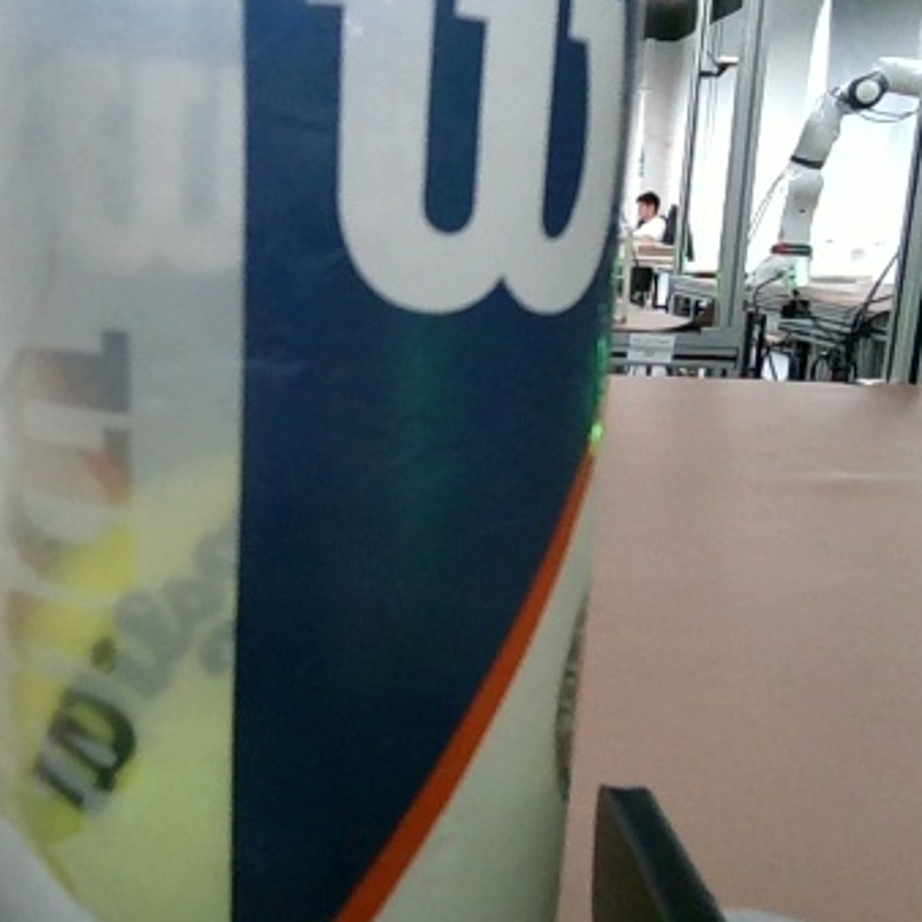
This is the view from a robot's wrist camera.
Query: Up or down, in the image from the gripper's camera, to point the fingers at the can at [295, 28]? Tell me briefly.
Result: Up, in the camera frame.
